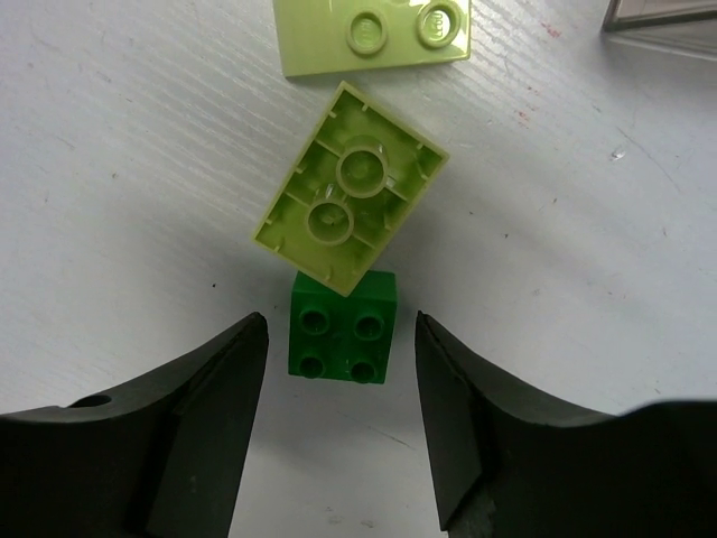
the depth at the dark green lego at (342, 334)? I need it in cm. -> 13.4
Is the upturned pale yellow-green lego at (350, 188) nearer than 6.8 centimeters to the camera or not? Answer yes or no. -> No.
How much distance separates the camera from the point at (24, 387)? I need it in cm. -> 17.2
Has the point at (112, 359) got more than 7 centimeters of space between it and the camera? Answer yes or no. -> Yes.
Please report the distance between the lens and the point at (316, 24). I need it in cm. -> 10.1
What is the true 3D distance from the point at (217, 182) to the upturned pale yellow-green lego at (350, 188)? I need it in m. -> 0.047
